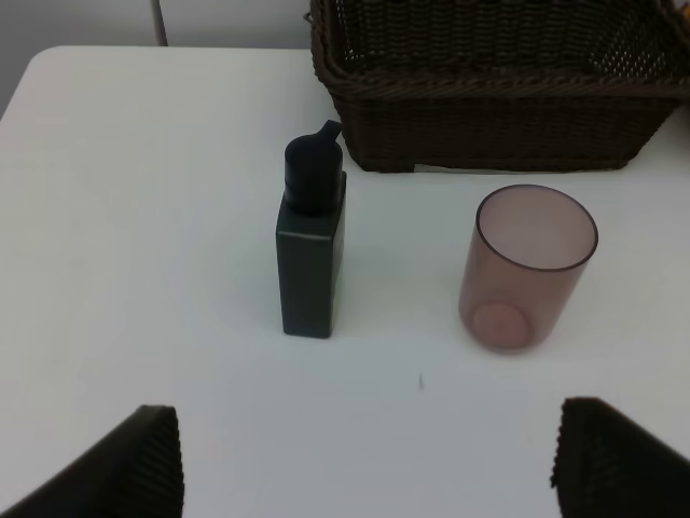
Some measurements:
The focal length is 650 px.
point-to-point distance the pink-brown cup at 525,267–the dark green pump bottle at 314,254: 4.6 inches
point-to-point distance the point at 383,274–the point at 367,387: 3.7 inches
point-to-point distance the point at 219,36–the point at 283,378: 16.6 inches
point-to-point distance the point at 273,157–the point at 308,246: 8.3 inches
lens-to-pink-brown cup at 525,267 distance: 14.1 inches
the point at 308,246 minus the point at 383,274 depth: -4.4 inches
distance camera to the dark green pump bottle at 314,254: 14.6 inches
